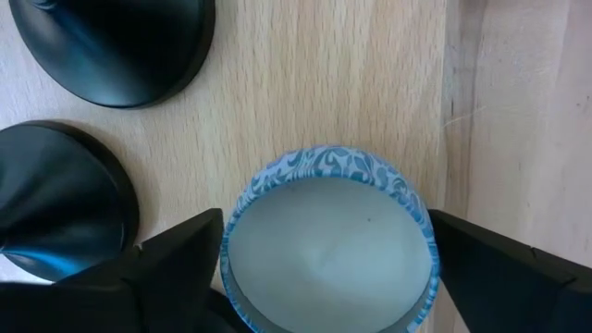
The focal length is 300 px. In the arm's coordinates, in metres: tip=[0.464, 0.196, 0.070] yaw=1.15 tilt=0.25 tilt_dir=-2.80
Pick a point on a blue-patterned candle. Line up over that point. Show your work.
Blue-patterned candle: at (327, 236)
Going straight down, the gripper lands at: (326, 221)
Gap right in the picture: about 0.002 m
Gap up in the picture: about 0.002 m
Picture right, in the arm's axes = (cos(yaw), sin(yaw)) = (cos(1.15), sin(1.15)) = (0.408, 0.913)
Picture up, in the arm's axes = (-sin(yaw), cos(yaw)) = (-0.913, 0.408)
Move = gap right * picture right + gap up * picture up = 0.002 * (0.408, 0.913) + 0.002 * (-0.913, 0.408) = (-0.001, 0.003) m
Goal = tip + move = (0.464, 0.196) + (-0.001, 0.003) = (0.463, 0.199) m
Distance to move = sqrt((-0.001)^2 + 0.003^2) = 0.003 m
Lined up before the move (within 0.02 m)? 0.003 < 0.02, so yes
